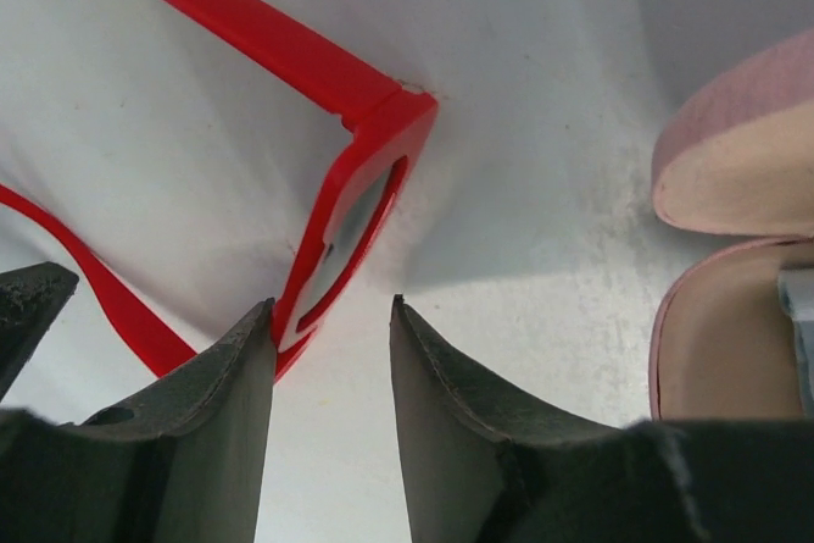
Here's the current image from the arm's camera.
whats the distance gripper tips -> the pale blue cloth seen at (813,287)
0.104 meters away.

